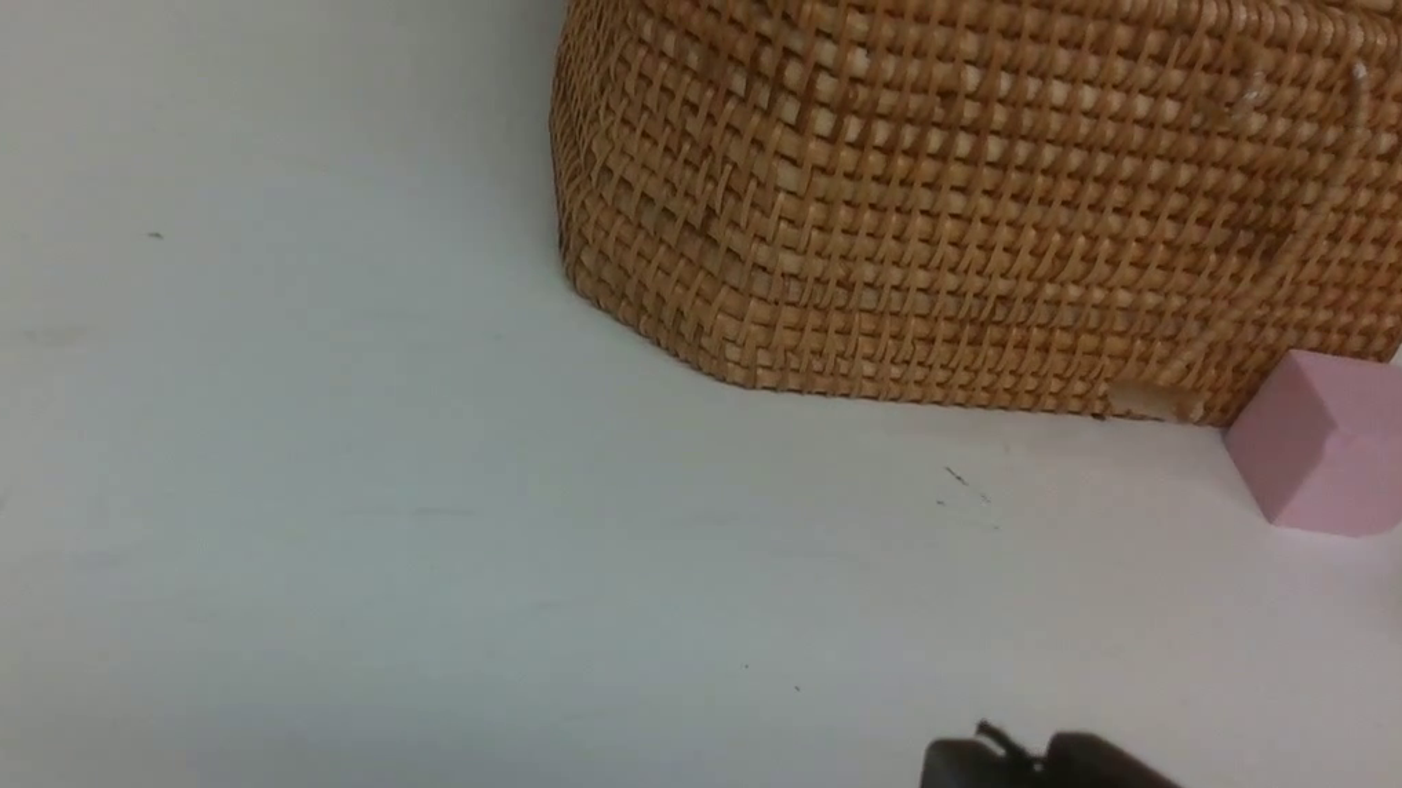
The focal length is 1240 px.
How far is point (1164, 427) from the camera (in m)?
0.359
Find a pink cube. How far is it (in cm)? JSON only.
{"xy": [1329, 441], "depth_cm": 32.0}
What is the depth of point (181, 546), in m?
0.264
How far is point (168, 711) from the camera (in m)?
0.235
